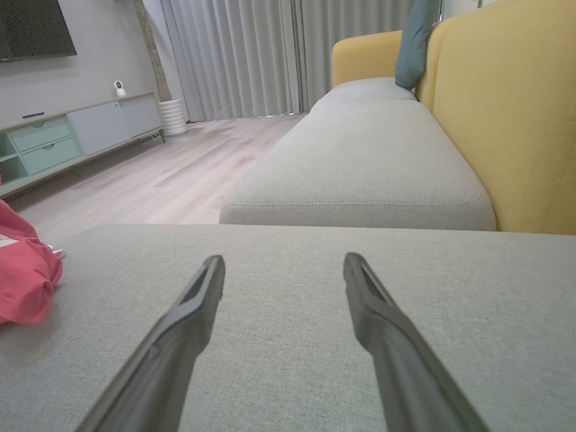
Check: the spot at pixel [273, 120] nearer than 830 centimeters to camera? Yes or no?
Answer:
Yes
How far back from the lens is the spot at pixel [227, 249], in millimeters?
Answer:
That's 392 millimeters.
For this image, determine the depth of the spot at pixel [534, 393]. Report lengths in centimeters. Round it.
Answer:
That's 18 centimeters.
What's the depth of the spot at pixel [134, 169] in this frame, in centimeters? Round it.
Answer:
Depth: 234 centimeters.
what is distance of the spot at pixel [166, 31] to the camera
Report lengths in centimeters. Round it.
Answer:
About 364 centimeters.
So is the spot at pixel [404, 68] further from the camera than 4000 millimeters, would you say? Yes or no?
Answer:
No
